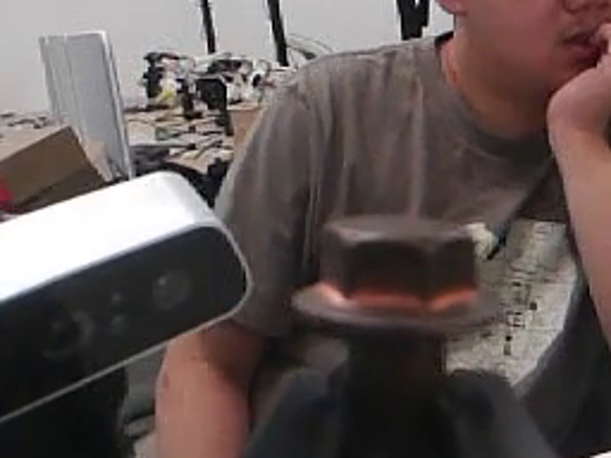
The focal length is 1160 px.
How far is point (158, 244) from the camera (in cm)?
20.2
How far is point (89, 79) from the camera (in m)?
2.378
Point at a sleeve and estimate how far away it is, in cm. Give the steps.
Location: (266, 196)
Endpoints: (251, 328), (277, 91)
Apparent span = sqrt((277 - 251)**2 + (328 - 91)**2) = 238 px
Physical span ~ 19.7 cm
Distance = focal length * physical span / apparent span = 1160 * 19.7 / 238 = 96.0 cm
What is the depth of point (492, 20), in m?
0.895
